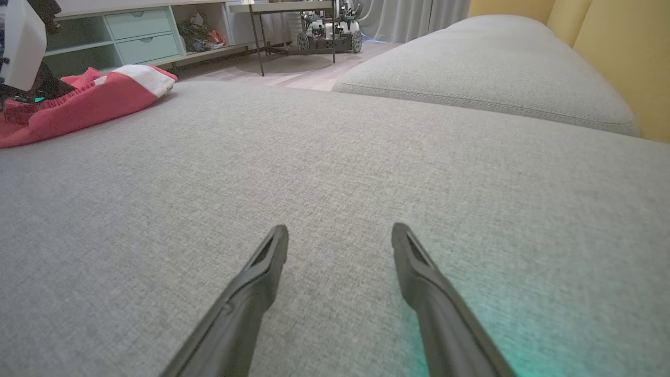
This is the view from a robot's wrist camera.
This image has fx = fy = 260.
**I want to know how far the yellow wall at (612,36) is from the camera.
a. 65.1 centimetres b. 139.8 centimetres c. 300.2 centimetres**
a. 65.1 centimetres

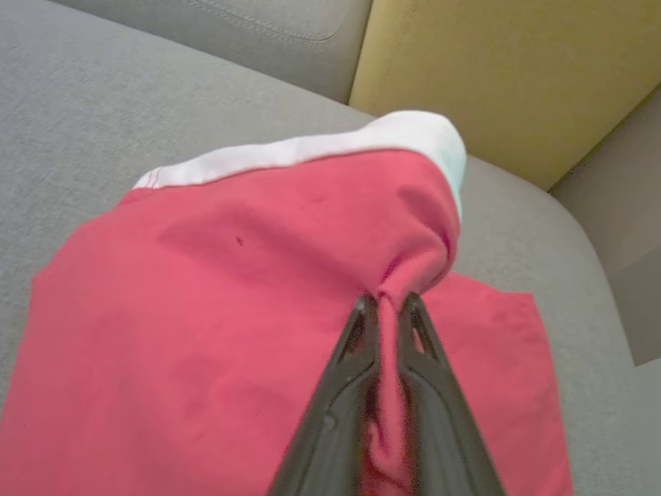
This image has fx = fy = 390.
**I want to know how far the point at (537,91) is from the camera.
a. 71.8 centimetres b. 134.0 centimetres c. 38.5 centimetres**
c. 38.5 centimetres

